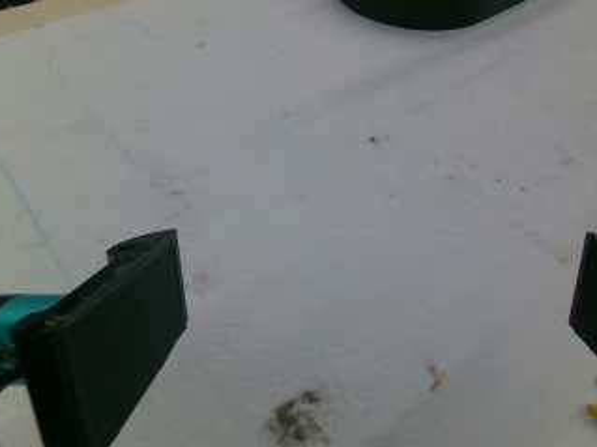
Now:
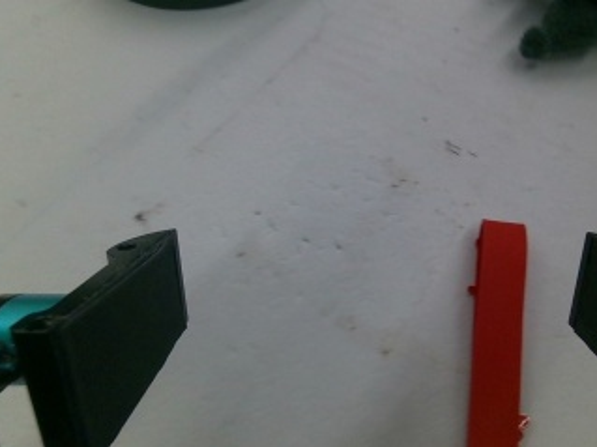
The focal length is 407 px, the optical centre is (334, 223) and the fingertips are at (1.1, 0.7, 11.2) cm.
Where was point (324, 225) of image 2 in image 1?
[512, 174]
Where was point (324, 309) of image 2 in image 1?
[515, 224]
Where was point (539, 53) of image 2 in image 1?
out of view
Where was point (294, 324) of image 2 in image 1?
[492, 228]
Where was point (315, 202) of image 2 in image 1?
[504, 160]
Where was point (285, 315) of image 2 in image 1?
[485, 221]
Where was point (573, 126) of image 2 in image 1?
out of view
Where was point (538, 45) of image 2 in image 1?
out of view
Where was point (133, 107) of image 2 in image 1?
[364, 76]
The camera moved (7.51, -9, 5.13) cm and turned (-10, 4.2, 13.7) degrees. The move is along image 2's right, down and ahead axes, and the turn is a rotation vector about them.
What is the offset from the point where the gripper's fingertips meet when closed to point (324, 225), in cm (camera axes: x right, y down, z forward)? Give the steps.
Match in image 1: (512, 174)
Lens distortion: small
With the camera's turn undone = (512, 174) rotated by (10, -4.2, -13.7) degrees = (460, 64)
Parallax in y = 64 − 225 = -161 px
Pixels from centre = 64 − 223 = -159 px
Depth = (focal length × move down − pixels from centre × move ahead) ÷ parallax = (407 × (-9) − (-159) × 5.13) ÷ (-161) = (-3663 − (-815.67)) ÷ (-161) = -2847.33 ÷ (-161) = 17.7 cm
Right of the camera = (x − centre x) × depth ÷ focal length = (324 − 334) × 17.7 ÷ 407 = -0.4 cm
Down from the camera = (y − centre y) × depth ÷ focal length = (225 − 223) × 17.7 ÷ 407 = 0.1 cm
Offset = (right, down, depth) − fingertips = (-0.4, 0.1, 17.7) − (1.1, 0.7, 11.2) = (-1.5, -0.6, 6.5) cm
Between the fingers? no
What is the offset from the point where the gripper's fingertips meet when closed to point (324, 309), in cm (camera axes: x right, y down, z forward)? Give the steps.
Match in image 1: (515, 224)
Lens distortion: small
With the camera's turn undone = (515, 224) rotated by (10, -4.2, -13.7) degrees = (471, 114)
Parallax in y = 114 − 309 = -195 px
Pixels from centre = 114 − 223 = -109 px
Depth = (focal length × move down − pixels from centre × move ahead) ÷ parallax = (407 × (-9) − (-109) × 5.13) ÷ (-195) = (-3663 − (-559.17)) ÷ (-195) = -3103.83 ÷ (-195) = 15.9 cm
Right of the camera = (x − centre x) × depth ÷ focal length = (324 − 334) × 15.9 ÷ 407 = -0.4 cm
Down from the camera = (y − centre y) × depth ÷ focal length = (309 − 223) × 15.9 ÷ 407 = 3.4 cm
Offset = (right, down, depth) − fingertips = (-0.4, 3.4, 15.9) − (1.1, 0.7, 11.2) = (-1.5, 2.7, 4.7) cm
Between the fingers? no
